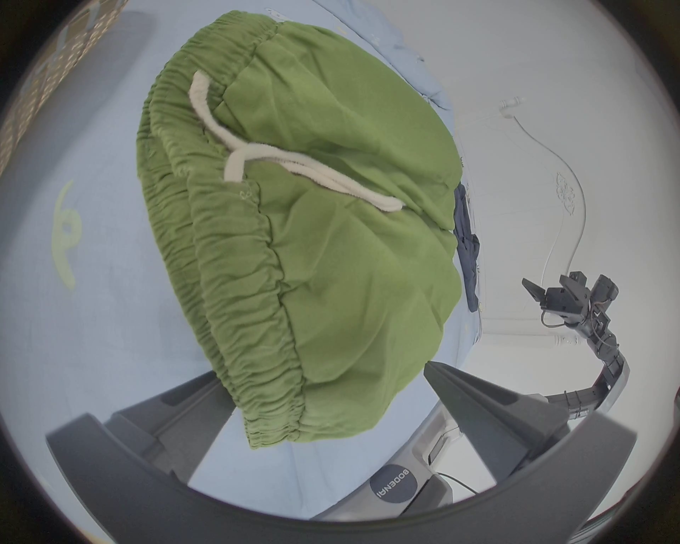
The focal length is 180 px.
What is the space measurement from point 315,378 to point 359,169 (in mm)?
137

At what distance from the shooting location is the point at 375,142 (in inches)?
4.35

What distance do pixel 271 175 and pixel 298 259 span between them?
4.4 centimetres

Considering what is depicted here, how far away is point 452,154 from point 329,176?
0.583 feet

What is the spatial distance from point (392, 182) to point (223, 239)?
14.0 centimetres

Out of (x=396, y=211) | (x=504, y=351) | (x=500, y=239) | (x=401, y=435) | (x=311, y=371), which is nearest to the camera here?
(x=311, y=371)

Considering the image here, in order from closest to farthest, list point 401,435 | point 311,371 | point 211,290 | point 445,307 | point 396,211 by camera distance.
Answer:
point 211,290 < point 311,371 < point 396,211 < point 401,435 < point 445,307

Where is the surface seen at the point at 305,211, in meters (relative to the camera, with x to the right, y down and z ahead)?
(-0.019, -0.031, 0.091)

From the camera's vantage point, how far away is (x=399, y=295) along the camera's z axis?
116 mm

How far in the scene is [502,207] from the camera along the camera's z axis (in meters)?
0.730

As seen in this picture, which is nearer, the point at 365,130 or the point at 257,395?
the point at 257,395

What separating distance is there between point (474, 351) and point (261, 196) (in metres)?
0.972

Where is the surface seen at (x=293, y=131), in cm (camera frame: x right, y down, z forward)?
(-2.6, -7.5, 8.1)

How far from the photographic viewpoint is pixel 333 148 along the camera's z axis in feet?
0.345

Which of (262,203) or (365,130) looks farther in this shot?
(365,130)

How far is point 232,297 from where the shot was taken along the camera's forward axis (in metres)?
0.063

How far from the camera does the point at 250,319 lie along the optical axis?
0.220 feet

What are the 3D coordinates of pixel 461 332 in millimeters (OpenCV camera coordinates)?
(365, 185, 491)

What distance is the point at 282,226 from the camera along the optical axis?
0.273ft

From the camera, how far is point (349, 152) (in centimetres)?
11.3

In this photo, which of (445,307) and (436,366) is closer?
(436,366)

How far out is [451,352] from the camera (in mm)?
412

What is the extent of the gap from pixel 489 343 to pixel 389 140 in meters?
1.009
